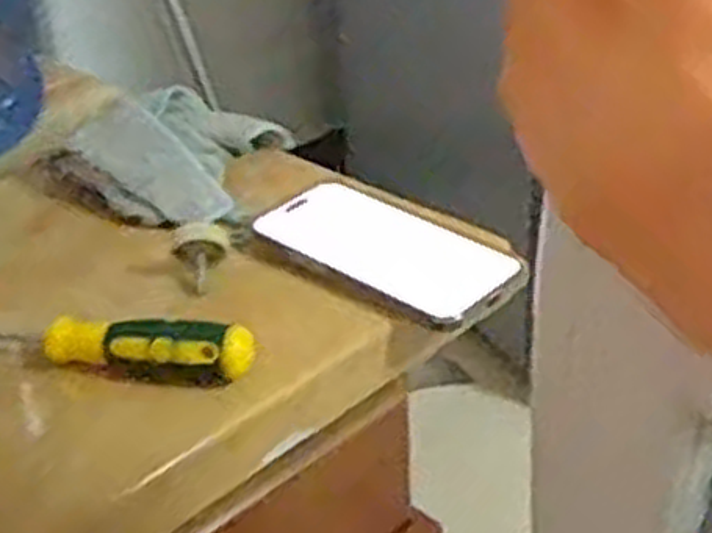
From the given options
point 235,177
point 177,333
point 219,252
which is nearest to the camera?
point 177,333

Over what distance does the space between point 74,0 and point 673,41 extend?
100.3cm

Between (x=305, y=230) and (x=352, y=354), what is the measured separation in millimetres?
95

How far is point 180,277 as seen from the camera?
0.60 metres

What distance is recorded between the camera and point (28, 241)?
2.152 feet

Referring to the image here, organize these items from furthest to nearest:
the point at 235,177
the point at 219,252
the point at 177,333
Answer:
the point at 235,177 > the point at 219,252 > the point at 177,333

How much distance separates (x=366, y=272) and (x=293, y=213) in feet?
0.26

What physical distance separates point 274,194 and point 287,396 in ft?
0.56

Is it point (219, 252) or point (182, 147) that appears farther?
point (182, 147)

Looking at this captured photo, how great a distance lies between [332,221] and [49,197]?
0.622 feet

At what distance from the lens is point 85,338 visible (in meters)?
0.53

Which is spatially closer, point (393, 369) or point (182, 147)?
point (393, 369)

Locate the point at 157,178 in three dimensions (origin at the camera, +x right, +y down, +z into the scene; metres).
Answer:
(-0.118, -0.052, 0.658)

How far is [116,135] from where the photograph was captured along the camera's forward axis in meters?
0.69

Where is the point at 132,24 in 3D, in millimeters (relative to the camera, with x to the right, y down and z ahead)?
(-225, -244, 1110)

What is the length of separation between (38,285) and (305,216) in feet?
0.51

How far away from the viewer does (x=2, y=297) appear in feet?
2.03

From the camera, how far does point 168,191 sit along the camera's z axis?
0.65 m

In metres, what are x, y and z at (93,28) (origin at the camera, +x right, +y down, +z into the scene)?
(-0.259, -0.234, 1.089)

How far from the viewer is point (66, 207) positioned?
2.220ft

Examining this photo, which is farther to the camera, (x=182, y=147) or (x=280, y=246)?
(x=182, y=147)

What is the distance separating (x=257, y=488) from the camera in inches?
21.61

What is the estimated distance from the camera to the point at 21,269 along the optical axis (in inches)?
25.04
